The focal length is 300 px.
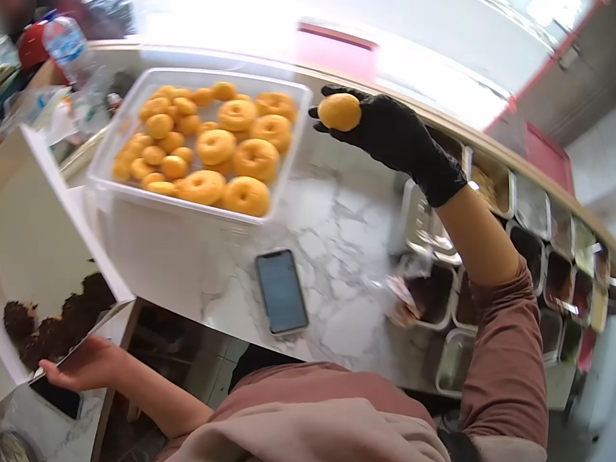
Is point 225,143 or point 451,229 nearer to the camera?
point 451,229

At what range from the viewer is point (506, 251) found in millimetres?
297

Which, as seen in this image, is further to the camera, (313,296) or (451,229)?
(313,296)

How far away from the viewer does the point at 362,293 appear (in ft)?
1.824

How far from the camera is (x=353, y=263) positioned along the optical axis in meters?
0.566

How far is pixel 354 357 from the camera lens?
51.6 cm

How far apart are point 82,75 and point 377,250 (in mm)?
860

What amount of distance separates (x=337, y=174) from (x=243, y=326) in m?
0.358

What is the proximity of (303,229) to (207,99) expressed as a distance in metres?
0.327

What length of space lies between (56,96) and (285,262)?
2.274 ft

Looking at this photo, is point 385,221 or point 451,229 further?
point 385,221

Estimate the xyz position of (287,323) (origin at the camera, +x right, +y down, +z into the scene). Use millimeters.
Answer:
(-34, 164, 509)

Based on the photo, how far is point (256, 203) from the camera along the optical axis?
0.449 m

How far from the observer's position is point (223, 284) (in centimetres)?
52.6

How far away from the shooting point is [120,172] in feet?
1.535

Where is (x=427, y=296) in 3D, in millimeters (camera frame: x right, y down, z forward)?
(247, 130, 563)

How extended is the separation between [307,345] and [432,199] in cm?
34.0

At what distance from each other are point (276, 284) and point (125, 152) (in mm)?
387

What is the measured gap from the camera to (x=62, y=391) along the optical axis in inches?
14.90

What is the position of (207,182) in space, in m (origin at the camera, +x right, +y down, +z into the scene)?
(-0.159, -0.079, 0.454)

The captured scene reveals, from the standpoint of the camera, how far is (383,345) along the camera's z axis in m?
0.528
